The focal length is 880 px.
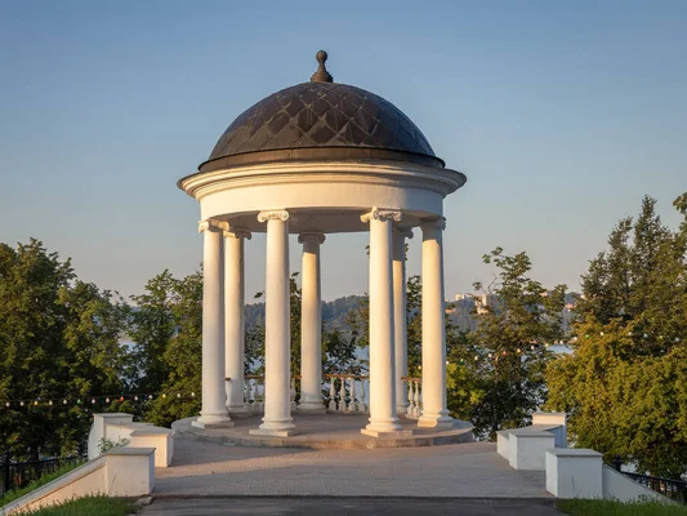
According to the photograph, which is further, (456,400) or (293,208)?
(456,400)

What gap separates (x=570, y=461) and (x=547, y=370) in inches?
951

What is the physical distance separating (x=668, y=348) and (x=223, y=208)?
100.0 feet

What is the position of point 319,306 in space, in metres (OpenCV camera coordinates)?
(-0.84, 1.66, 30.29)

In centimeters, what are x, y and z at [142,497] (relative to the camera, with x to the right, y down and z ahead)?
(-383, 456, 1673)

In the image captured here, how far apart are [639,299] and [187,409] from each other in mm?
37616

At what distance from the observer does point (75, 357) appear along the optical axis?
44.9 metres

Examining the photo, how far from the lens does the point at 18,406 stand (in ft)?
141

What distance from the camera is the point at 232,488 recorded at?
17480mm

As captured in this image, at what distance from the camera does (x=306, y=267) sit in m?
30.6

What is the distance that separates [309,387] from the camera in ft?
100

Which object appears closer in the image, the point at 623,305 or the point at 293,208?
the point at 293,208

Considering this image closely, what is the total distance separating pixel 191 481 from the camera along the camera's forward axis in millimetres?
18314

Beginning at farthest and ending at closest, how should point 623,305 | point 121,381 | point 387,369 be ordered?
point 623,305, point 121,381, point 387,369

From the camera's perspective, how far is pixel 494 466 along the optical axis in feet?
66.9

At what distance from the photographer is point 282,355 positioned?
2370cm

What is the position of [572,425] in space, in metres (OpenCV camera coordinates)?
(10.01, 7.29, 38.50)

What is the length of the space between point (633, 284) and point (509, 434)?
5561 cm

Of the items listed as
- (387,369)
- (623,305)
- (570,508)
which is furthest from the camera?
(623,305)

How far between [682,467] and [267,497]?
995 inches

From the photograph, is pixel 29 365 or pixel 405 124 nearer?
pixel 405 124

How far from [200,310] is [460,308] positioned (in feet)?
61.2

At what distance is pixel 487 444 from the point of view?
80.2ft
